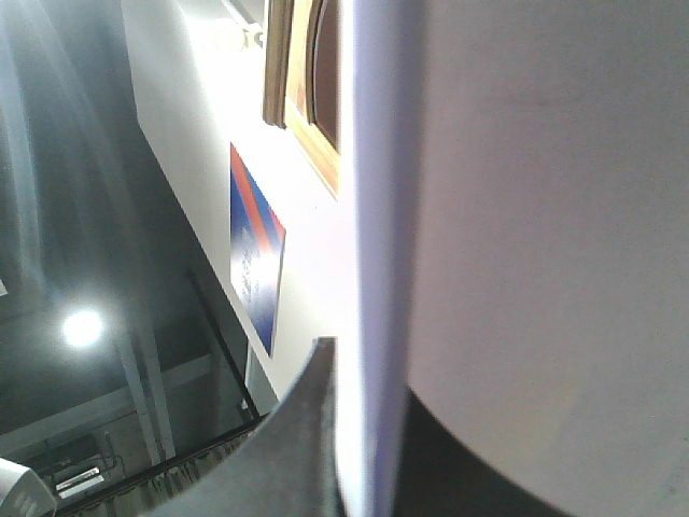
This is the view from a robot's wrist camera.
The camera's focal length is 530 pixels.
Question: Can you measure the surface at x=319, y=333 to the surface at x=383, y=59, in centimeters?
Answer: 95.6 centimeters.

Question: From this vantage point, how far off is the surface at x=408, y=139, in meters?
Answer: 0.334 meters.

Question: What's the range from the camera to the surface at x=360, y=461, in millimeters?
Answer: 78 millimeters.

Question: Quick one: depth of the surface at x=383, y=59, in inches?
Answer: 5.9 inches.

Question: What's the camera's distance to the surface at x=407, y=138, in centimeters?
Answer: 31.9 centimeters.

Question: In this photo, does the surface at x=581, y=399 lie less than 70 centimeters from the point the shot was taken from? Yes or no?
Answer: Yes.

